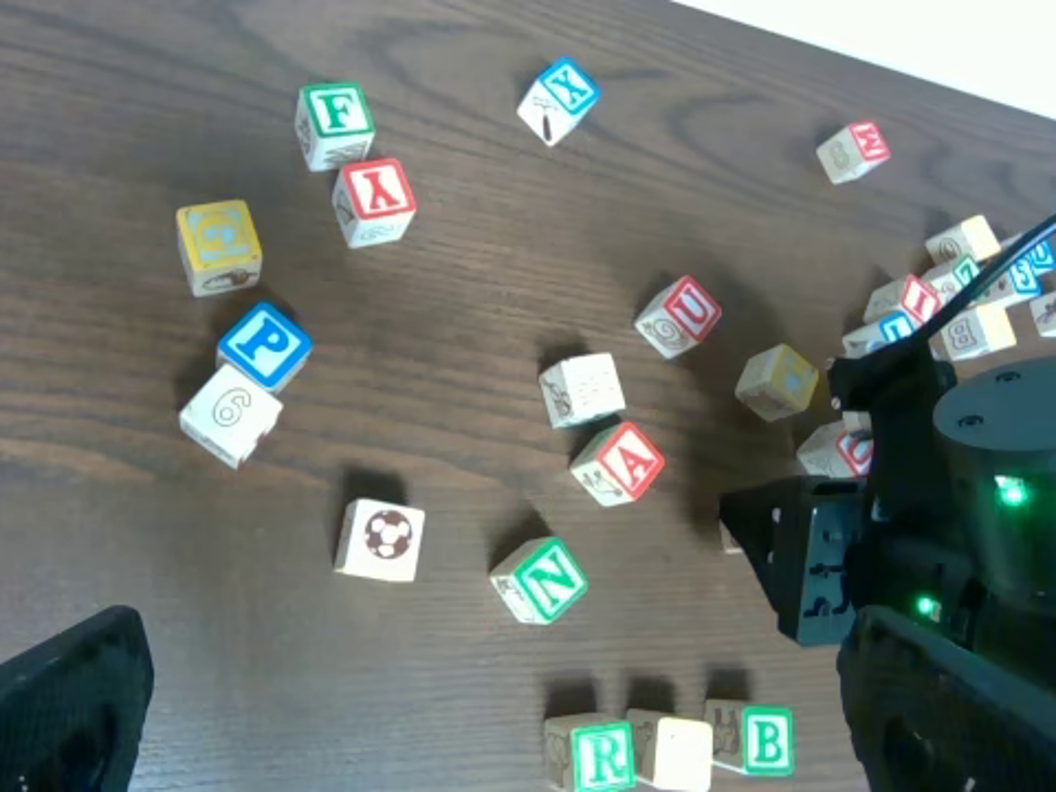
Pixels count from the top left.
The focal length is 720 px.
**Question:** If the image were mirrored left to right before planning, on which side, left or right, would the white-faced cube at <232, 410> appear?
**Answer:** Right.

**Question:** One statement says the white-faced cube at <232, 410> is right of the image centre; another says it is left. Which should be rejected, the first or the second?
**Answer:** The first.

